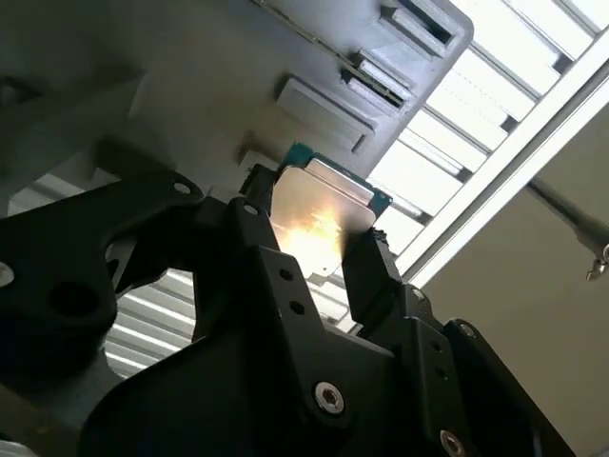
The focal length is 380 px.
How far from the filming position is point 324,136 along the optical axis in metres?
0.226

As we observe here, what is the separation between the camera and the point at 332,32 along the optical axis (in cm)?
19.9

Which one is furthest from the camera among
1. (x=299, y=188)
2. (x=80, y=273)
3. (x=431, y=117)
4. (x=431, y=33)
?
(x=431, y=117)

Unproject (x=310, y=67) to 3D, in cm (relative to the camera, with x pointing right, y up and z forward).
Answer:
(0.4, 8.9, 20.8)

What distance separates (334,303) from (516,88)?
0.198 metres

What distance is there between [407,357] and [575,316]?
1.619 m

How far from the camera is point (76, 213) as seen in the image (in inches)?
3.07

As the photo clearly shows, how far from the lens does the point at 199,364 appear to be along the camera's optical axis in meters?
0.066

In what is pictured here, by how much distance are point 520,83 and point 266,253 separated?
211 mm

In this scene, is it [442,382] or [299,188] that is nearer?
[442,382]

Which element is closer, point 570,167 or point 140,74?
point 140,74

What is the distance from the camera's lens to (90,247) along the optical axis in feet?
0.238

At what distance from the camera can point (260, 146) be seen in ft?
0.760

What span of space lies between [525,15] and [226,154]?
18.5cm

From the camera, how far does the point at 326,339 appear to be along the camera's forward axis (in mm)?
74

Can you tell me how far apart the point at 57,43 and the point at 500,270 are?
132.3cm

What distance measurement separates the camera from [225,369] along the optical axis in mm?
68

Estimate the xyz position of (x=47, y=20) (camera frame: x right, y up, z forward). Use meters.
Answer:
(-0.134, 0.109, 0.195)

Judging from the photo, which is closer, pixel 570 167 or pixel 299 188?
pixel 299 188

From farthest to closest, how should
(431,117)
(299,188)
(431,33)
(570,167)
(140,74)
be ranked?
(570,167), (431,117), (140,74), (431,33), (299,188)

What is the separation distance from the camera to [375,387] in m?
0.077

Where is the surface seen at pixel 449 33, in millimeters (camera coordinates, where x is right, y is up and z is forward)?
(70, 94, 180)

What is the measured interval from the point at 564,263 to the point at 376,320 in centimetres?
136.0
